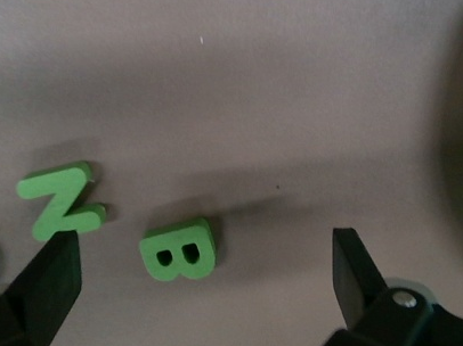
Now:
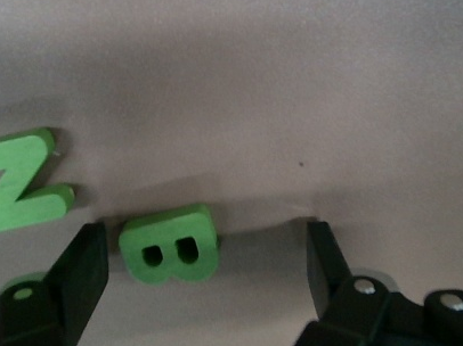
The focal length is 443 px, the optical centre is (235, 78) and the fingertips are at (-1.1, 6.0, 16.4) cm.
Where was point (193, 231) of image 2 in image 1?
[195, 239]
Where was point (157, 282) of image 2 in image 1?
[170, 278]
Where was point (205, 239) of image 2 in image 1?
[205, 245]
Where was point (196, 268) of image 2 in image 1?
[199, 266]
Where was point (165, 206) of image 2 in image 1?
[174, 220]
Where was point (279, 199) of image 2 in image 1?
[263, 212]
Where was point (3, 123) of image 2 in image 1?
[54, 158]
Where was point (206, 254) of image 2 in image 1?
[206, 256]
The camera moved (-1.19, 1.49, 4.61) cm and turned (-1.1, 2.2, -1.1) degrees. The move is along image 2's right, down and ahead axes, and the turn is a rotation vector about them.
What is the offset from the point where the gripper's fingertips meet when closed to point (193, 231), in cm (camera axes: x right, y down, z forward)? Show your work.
Same point in image 1: (195, 239)
Lens distortion: small
Corrected for the turn = (195, 239) rotated by (1.1, -2.2, 1.1) degrees = (175, 229)
Parallax in x = 175 - 193 = -18 px
Pixels from centre = 175 - 235 = -60 px
Depth = (focal length × move right - pixels from centre × move ahead) / parallax = (443 × (-1.19) - (-60) × 4.61) / (-18) = (-527.17 - (-276.6)) / (-18) = -250.57 / (-18) = 13.9 cm
Right of the camera = (x - centre x) × depth / focal length = (193 - 235) × 13.9 / 443 = -1.3 cm
Down from the camera = (y - centre y) × depth / focal length = (231 - 78) × 13.9 / 443 = 4.8 cm
From the fingertips = (right, down, depth) - fingertips = (-1.3, 4.8, 13.9) - (-1.1, 6.0, 16.4) = (-0.2, -1.2, -2.5) cm
If I closed now, would that point be between the fingertips? maybe
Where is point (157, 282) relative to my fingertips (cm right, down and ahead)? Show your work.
Same point in image 1: (170, 278)
Lens distortion: small
Corrected for the turn = (170, 278) rotated by (1.1, -2.2, 1.1) degrees = (149, 268)
Parallax in y = 268 - 282 = -14 px
Pixels from centre = 268 - 78 = 190 px
Depth = (focal length × move down - pixels from centre × move ahead) / parallax = (443 × 1.49 - 190 × 4.61) / (-14) = (660.07 - 875.9) / (-14) = -215.83 / (-14) = 15.4 cm
Right of the camera = (x - centre x) × depth / focal length = (157 - 235) × 15.4 / 443 = -2.7 cm
Down from the camera = (y - centre y) × depth / focal length = (282 - 78) × 15.4 / 443 = 7.1 cm
From the fingertips = (right, down, depth) - fingertips = (-2.7, 7.1, 15.4) - (-1.1, 6.0, 16.4) = (-1.6, 1.1, -1.0) cm
If I closed now, would that point be between the fingertips? maybe
